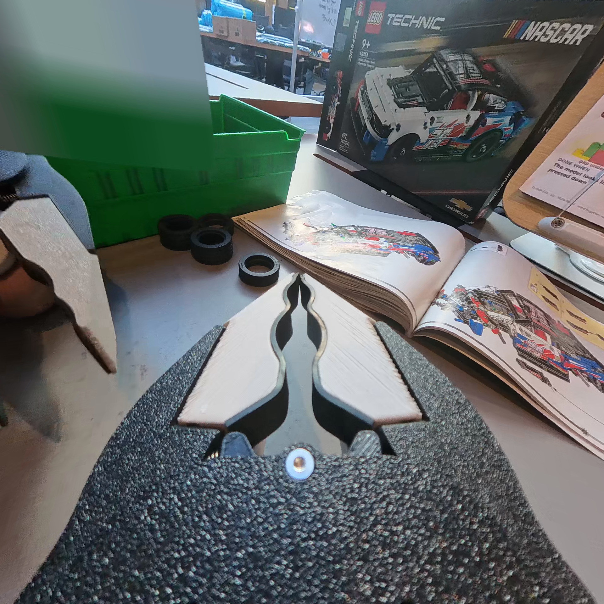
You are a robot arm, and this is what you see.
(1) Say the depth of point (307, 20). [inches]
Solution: About 92.5 inches.
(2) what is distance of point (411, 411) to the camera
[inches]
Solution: Roughly 2.6 inches.
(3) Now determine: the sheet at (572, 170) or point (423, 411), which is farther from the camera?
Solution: The sheet at (572, 170) is further.
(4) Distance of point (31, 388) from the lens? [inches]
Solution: Roughly 6.5 inches.
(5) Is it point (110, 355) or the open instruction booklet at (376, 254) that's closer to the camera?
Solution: Point (110, 355) is closest.
